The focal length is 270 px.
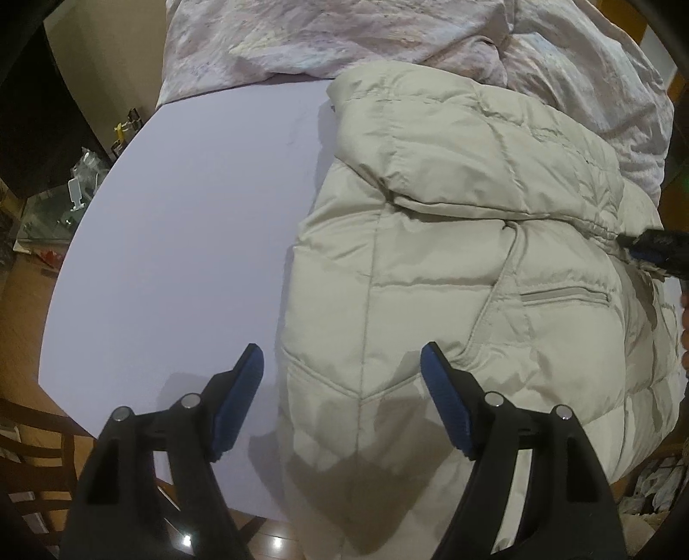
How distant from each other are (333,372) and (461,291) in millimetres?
88

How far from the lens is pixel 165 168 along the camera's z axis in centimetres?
23.5

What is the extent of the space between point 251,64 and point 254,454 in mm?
449

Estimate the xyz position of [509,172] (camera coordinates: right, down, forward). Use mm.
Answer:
(129, -84, 164)

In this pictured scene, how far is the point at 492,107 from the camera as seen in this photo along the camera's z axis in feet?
0.603

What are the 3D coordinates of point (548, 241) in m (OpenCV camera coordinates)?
(0.155, -0.029, 0.154)

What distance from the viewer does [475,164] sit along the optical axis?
16.2 cm

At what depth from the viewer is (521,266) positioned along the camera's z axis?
15.2 centimetres

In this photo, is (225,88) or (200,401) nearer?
(200,401)

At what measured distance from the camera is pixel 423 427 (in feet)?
0.390

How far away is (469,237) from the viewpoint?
163mm

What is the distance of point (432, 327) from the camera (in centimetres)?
14.0

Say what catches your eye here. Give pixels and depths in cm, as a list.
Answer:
- zipped pocket (564, 295): 13.7 cm
- jacket (465, 241): 16.2 cm
- round table (181, 241): 19.7 cm

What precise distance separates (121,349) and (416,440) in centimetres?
22.9

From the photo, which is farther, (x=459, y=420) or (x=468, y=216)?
(x=468, y=216)

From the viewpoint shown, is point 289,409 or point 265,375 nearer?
point 289,409

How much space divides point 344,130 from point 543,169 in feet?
0.570

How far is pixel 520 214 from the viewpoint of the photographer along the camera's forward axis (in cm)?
16.7
